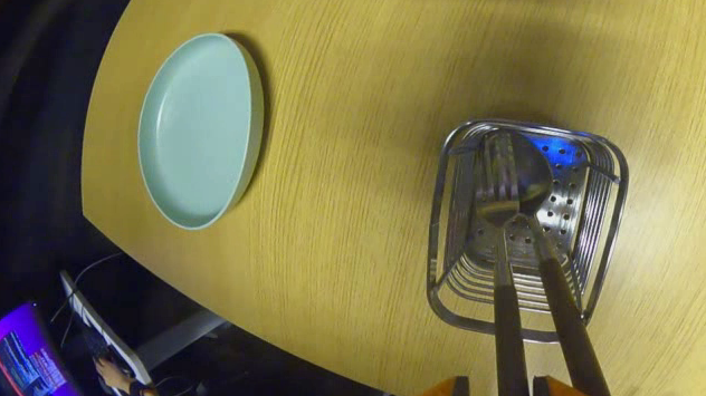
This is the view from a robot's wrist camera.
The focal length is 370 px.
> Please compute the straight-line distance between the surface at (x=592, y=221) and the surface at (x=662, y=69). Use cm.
13.0 cm
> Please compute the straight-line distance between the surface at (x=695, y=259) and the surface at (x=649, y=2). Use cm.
21.4 cm
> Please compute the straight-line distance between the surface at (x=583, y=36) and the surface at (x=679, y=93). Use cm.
7.7 cm
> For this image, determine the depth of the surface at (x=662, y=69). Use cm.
15.9 cm
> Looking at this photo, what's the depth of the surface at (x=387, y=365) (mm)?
297 mm
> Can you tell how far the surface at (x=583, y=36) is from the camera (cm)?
18.3 cm
